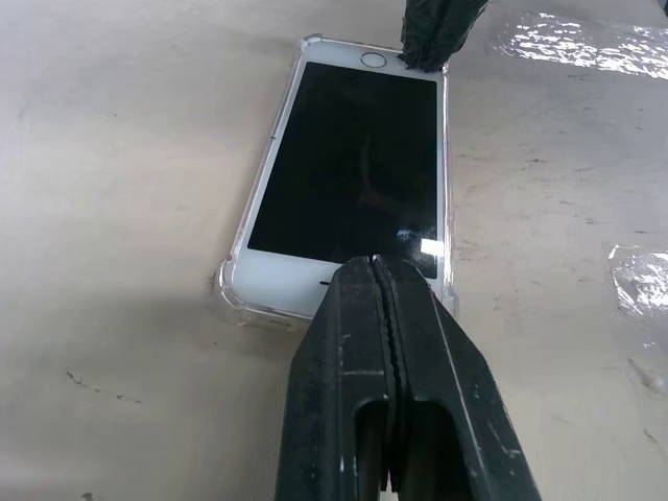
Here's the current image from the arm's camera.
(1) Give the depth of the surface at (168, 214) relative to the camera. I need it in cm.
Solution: Its depth is about 12.1 centimeters.
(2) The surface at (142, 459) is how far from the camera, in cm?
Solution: 8.9 centimeters from the camera.
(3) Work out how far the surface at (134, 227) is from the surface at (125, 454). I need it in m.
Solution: They're about 0.061 meters apart.
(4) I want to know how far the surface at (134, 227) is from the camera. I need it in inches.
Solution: Approximately 4.7 inches.
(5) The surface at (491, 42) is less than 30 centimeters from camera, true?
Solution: yes
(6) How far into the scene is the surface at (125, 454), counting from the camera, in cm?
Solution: I'd estimate 9.0 centimeters.
